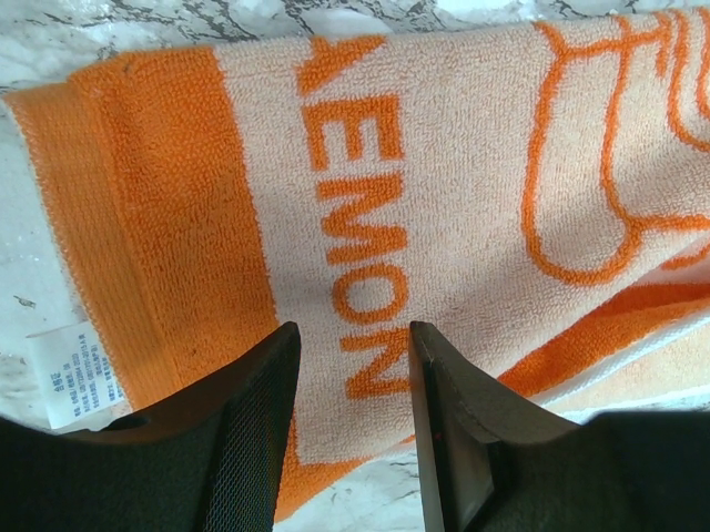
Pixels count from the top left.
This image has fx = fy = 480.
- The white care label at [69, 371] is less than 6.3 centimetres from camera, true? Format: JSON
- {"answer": false}
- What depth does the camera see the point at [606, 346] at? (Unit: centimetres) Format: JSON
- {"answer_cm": 16.6}
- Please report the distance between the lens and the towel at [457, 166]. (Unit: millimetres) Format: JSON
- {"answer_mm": 155}
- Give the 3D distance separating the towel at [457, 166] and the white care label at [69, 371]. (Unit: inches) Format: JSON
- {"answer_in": 5.3}
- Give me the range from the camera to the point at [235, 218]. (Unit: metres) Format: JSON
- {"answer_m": 0.149}
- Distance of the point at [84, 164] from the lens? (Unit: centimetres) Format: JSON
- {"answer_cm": 12.3}
